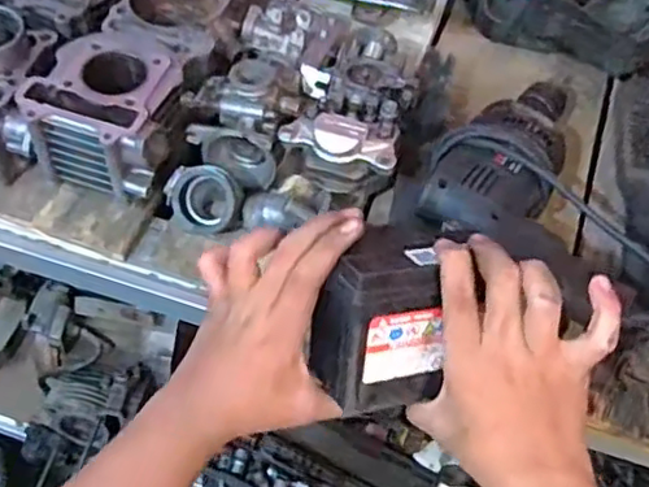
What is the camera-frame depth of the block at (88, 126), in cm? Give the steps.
Edges: (14, 97), (178, 97)
Physical size across the line of sight: about 13.4 cm
Apparent size = 178 - 14 = 164 px
Focal length: about 740 px
Depth = focal length * physical size / apparent size = 740 * 13.4 / 164 = 60.5 cm
